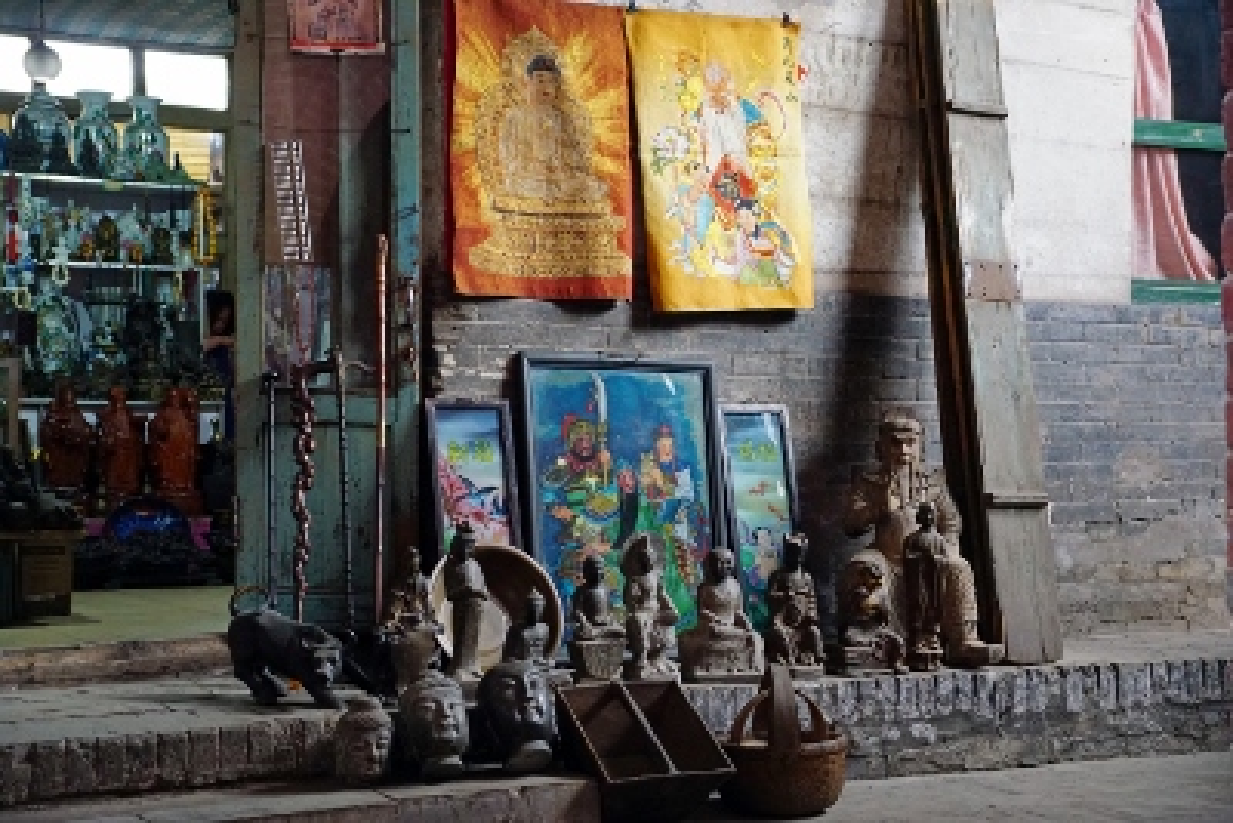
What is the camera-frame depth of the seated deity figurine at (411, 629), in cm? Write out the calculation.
Opposite edges: (408, 548), (427, 670)
Physical size parallel to the image plane ≈ 33.7 cm
Apparent size = √((427 − 408)² + (670 − 548)²) = 123 px
Focal length ≈ 1780 px
Depth = focal length × physical size / apparent size = 1780 × 33.7 / 123 = 487.7 cm
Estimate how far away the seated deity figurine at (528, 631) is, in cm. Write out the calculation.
Opposite edges: (533, 588), (524, 660)
Physical size parallel to the image plane ≈ 19.7 cm
Apparent size = √((533 − 524)² + (660 − 588)²) = 73 px
Depth = focal length × physical size / apparent size = 1780 × 19.7 / 73 = 480.4 cm
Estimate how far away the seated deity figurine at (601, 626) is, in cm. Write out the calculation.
Opposite edges: (596, 555), (596, 680)
Physical size parallel to the image plane ≈ 35.3 cm
Apparent size = 680 − 555 = 125 px
Depth = focal length × physical size / apparent size = 1780 × 35.3 / 125 = 502.7 cm
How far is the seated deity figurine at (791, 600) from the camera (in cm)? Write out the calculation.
Opposite edges: (786, 535), (796, 666)
Physical size parallel to the image plane ≈ 38.3 cm
Apparent size = √((796 − 786)² + (666 − 535)²) = 131 px
Depth = focal length × physical size / apparent size = 1780 × 38.3 / 131 = 520.4 cm
